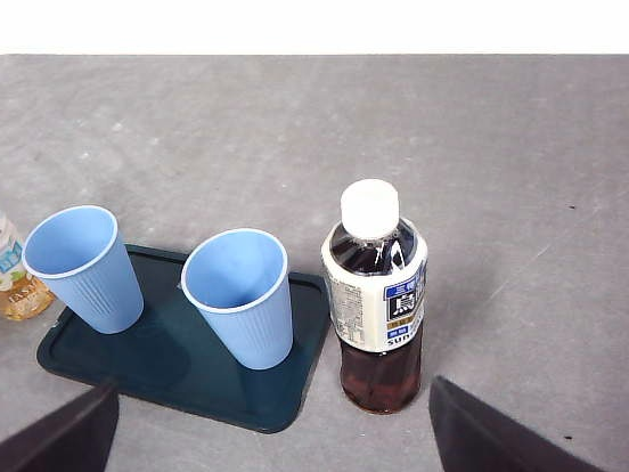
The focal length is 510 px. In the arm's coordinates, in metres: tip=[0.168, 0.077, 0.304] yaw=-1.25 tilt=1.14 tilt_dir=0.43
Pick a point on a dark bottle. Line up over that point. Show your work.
Dark bottle: pixel (378, 309)
Going straight down, the gripper lands: below the image
Error right in the image: about 0.031 m
Error up in the image: about 0.129 m
Image right, in the arm's axes = (cos(yaw), sin(yaw)) = (cos(-1.25), sin(-1.25)) = (0.315, -0.949)
Image up, in the arm's axes = (-sin(yaw), cos(yaw)) = (0.949, 0.315)
Move = error right * image right + error up * image up = 0.031 * (0.315, -0.949) + 0.129 * (0.949, 0.315) = (0.132, 0.011) m
New position = tip + move = (0.168, 0.077) + (0.132, 0.011) = (0.300, 0.088) m
Distance to move = sqrt(0.132^2 + 0.011^2) = 0.132 m
Lined up before the move (within 0.02 m)? 0.132 >= 0.02, so no
